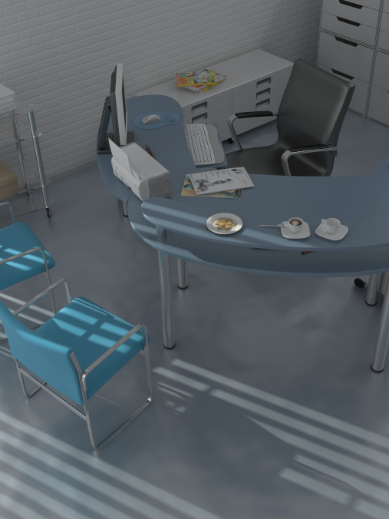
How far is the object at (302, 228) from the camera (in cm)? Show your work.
Edge pixels: (280, 231), (310, 231)
Real size: about 12.6 cm
Size in pixels = 310 - 280 = 30 px
Focal length: about 680 px
Depth = focal length * real size / size in pixels = 680 * 12.6 / 30 = 285.6 cm
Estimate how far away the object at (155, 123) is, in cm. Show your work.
Edge pixels: (134, 124), (180, 117)
Real size: about 28.7 cm
Size in pixels = sqrt((180 - 134)^2 + (124 - 117)^2) = 47 px
Depth = focal length * real size / size in pixels = 680 * 28.7 / 47 = 415.2 cm
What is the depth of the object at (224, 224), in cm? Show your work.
Edge pixels: (206, 224), (242, 224)
Real size: about 16.3 cm
Size in pixels = 242 - 206 = 36 px
Depth = focal length * real size / size in pixels = 680 * 16.3 / 36 = 307.9 cm
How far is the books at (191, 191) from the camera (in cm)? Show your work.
Edge pixels: (181, 189), (240, 191)
Real size: about 30.6 cm
Size in pixels = sqrt((240 - 181)^2 + (191 - 189)^2) = 59 px
Depth = focal length * real size / size in pixels = 680 * 30.6 / 59 = 352.7 cm
